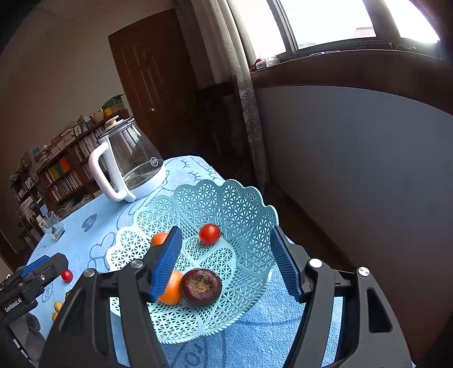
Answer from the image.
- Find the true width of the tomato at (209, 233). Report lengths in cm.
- ~2.8 centimeters.
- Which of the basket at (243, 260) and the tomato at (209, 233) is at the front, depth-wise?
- The basket.
